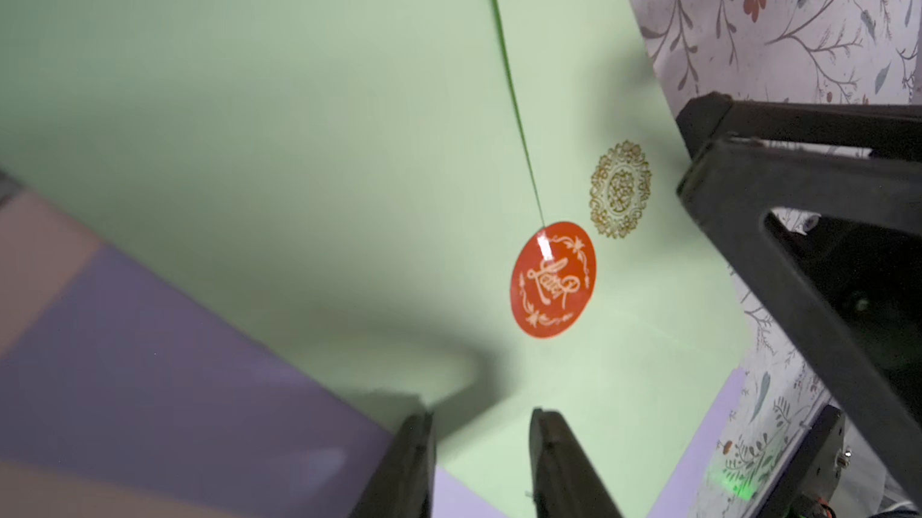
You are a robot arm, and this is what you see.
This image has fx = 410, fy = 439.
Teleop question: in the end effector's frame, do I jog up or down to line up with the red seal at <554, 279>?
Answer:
up
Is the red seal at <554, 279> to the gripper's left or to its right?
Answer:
right
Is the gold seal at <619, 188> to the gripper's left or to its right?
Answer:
right
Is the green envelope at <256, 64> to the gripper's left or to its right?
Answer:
left
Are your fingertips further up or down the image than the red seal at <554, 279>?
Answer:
down
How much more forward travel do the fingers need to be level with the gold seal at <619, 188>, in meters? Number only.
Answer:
0.036
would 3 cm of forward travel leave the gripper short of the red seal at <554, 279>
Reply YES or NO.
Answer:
NO
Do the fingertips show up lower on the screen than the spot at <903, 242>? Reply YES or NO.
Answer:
YES
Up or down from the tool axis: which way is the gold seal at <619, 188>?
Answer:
up
